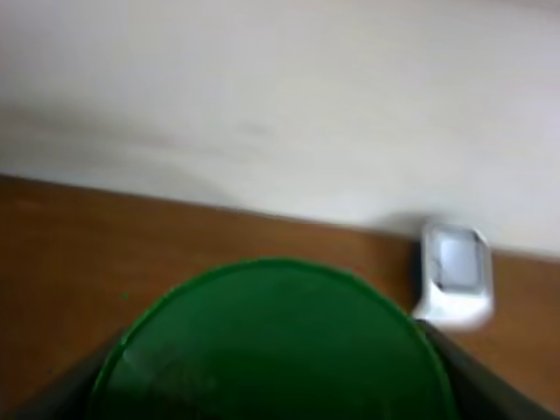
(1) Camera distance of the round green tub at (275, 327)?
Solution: About 0.066 metres.
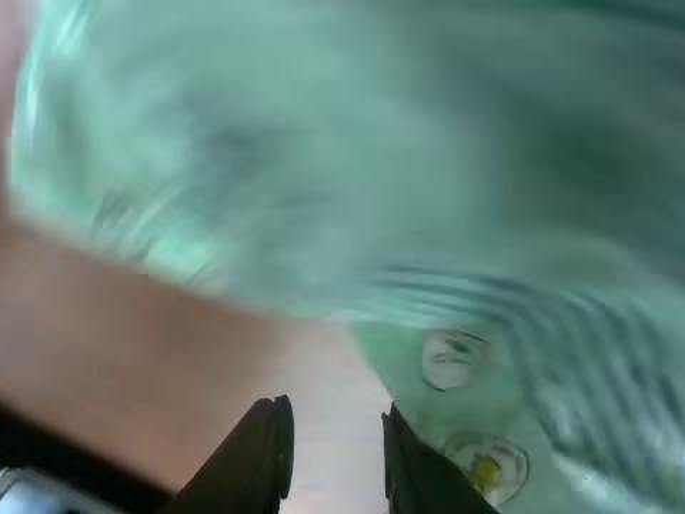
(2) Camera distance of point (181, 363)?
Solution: About 0.152 metres.
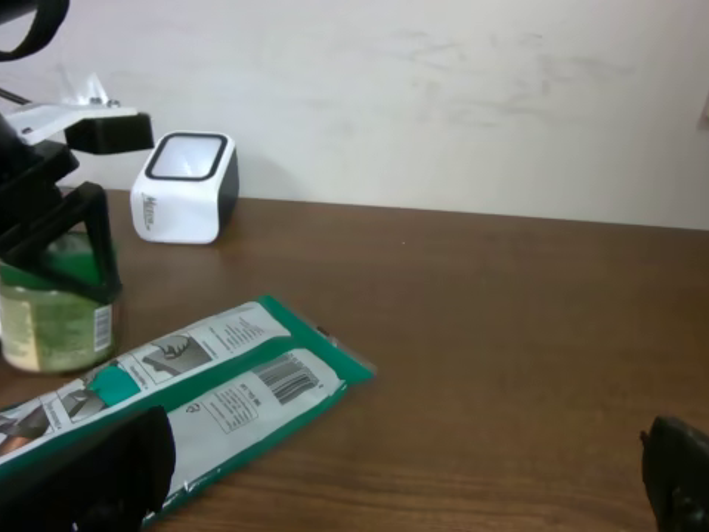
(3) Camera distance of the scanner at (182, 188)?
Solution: About 0.509 metres.
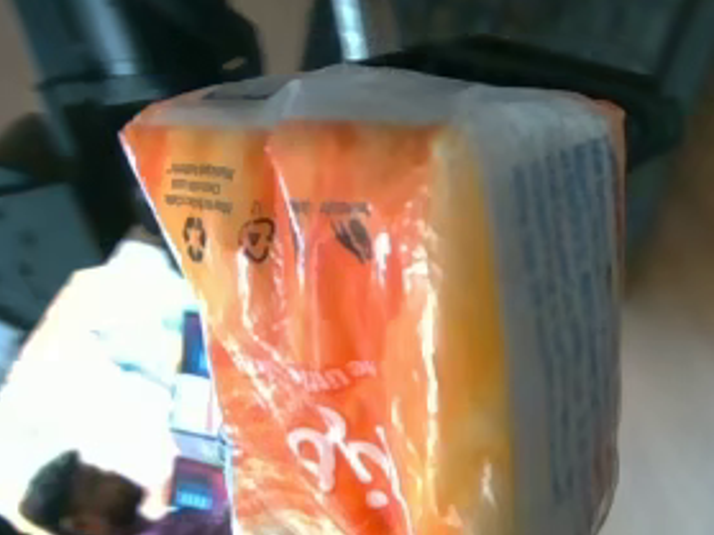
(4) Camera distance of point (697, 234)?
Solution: About 0.524 metres.
